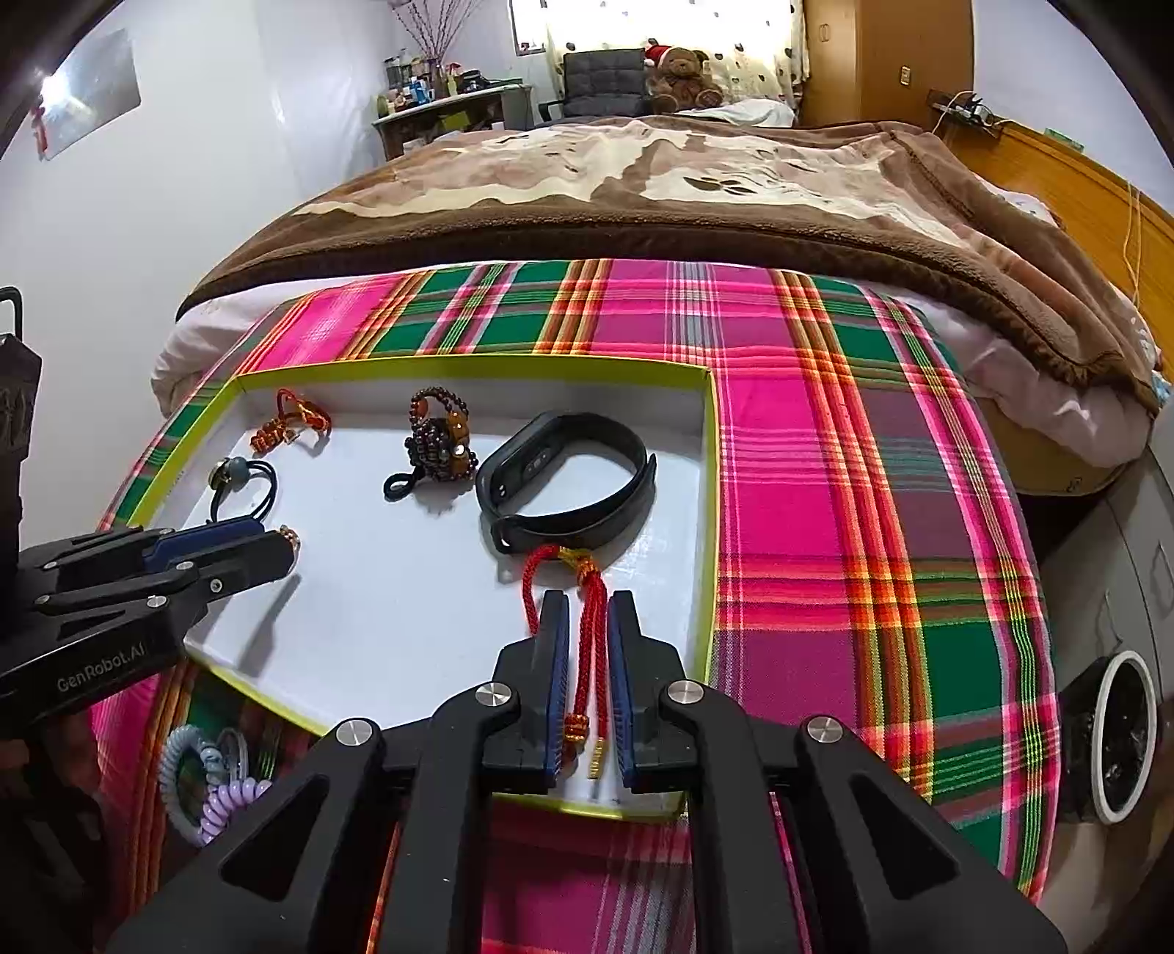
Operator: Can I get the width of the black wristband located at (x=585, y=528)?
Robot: roughly 6.2 cm
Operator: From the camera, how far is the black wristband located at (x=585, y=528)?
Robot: It's about 14.1 cm away.
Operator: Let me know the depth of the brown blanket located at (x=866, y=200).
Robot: The depth is 63.6 cm.
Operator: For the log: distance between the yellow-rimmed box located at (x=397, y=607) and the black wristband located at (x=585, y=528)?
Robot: Around 7.3 cm, point to point.
